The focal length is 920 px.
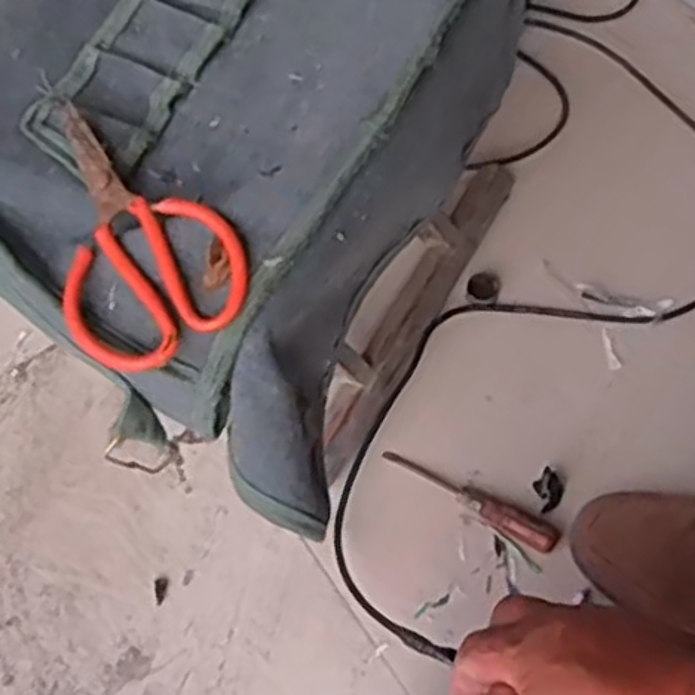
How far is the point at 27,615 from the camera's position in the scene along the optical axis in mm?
695

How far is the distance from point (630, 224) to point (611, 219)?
0.018 m

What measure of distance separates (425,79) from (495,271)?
0.313m

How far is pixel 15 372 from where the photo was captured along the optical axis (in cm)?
77.6

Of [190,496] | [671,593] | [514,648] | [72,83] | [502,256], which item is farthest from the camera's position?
[502,256]

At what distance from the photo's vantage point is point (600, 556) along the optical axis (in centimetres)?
65.9

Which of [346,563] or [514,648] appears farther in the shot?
[346,563]

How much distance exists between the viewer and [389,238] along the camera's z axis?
58.0 cm

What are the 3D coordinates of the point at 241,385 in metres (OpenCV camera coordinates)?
(-0.053, 0.019, 0.469)

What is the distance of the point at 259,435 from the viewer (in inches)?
18.80

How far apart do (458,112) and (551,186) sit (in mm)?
289

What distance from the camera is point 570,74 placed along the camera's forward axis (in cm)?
86.4

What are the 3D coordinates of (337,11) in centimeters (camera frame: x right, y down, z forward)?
(-0.5, -19.7, 54.0)

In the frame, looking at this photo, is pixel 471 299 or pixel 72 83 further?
pixel 471 299

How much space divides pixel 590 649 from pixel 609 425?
1.162 feet

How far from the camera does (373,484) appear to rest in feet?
2.354

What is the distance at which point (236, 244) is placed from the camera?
1.526 feet

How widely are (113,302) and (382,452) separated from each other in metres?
0.313

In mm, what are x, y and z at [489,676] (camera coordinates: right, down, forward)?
(66, 153, 426)

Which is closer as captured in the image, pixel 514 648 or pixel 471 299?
pixel 514 648

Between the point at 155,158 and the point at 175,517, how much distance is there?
31.4cm

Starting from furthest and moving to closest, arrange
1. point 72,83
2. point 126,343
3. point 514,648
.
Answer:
point 72,83, point 126,343, point 514,648

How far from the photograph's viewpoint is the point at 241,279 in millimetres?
463
